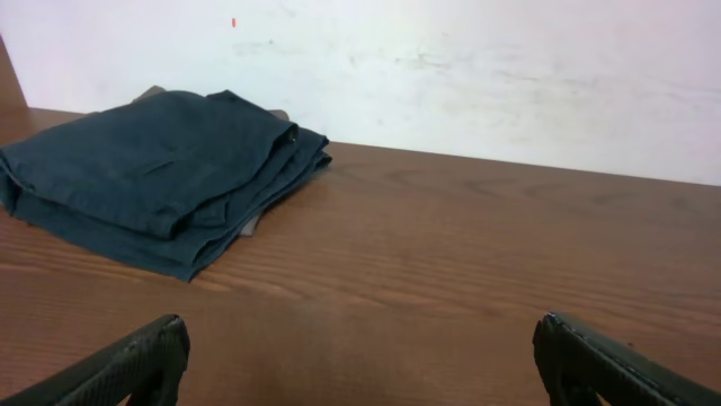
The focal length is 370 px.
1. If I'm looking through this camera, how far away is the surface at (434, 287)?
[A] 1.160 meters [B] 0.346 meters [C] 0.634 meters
[B] 0.346 meters
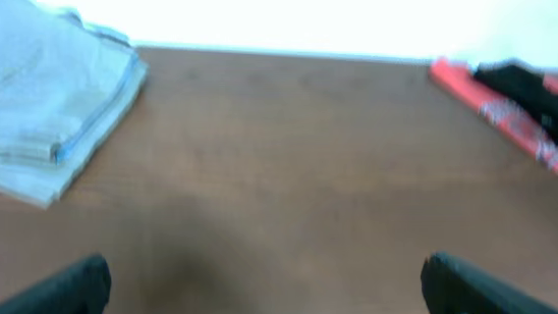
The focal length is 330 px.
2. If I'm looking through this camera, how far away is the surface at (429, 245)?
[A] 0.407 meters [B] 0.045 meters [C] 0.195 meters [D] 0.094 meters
[A] 0.407 meters
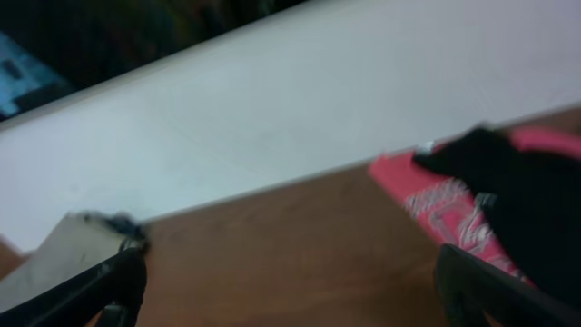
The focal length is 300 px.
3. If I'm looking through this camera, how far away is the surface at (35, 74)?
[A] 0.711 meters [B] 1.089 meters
[A] 0.711 meters
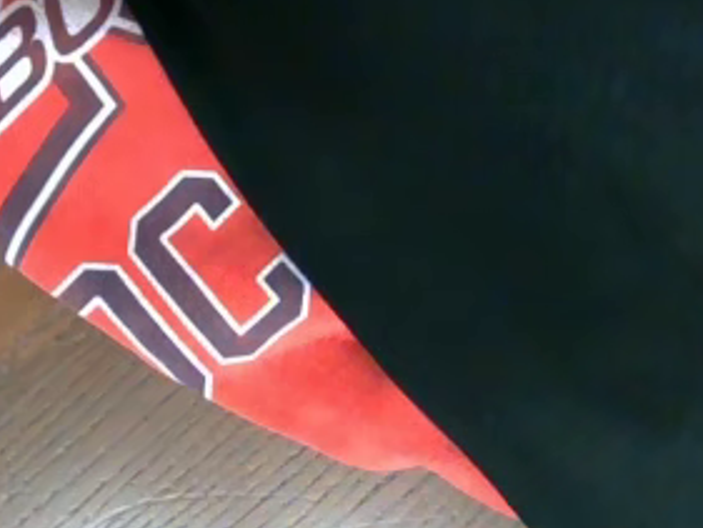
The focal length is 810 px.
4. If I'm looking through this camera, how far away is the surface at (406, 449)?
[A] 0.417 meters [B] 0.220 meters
[B] 0.220 meters
